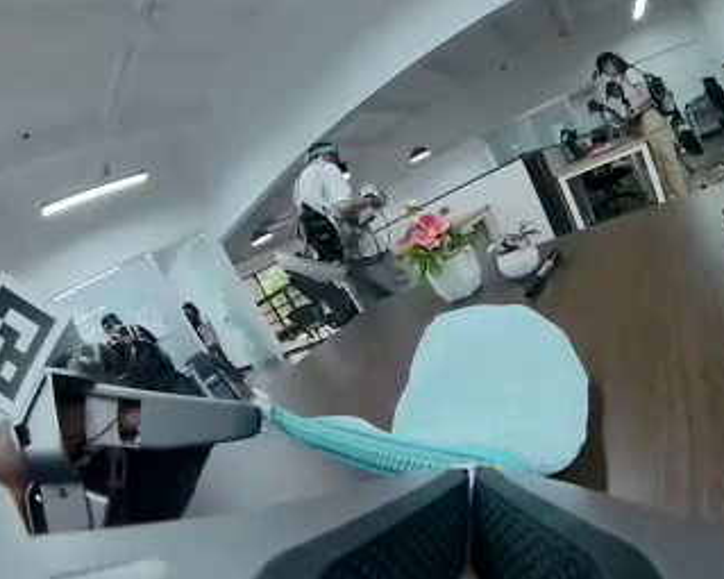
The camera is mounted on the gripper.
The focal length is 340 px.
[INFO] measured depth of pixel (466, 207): 2.76 m.
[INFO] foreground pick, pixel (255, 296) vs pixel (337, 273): Pixel (337, 273).
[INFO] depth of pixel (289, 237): 5.50 m.
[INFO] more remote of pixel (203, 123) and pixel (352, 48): Pixel (203, 123).
